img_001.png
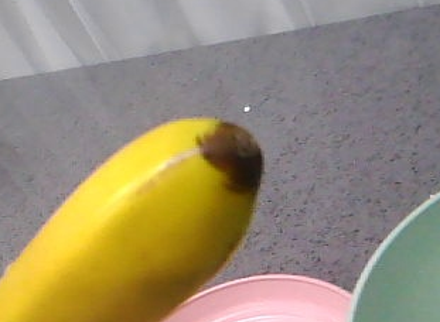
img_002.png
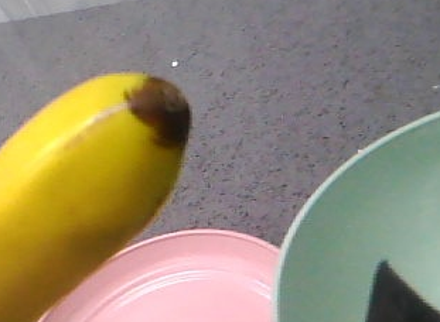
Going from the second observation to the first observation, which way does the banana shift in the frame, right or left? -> right
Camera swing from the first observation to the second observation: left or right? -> right
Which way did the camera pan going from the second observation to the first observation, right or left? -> left
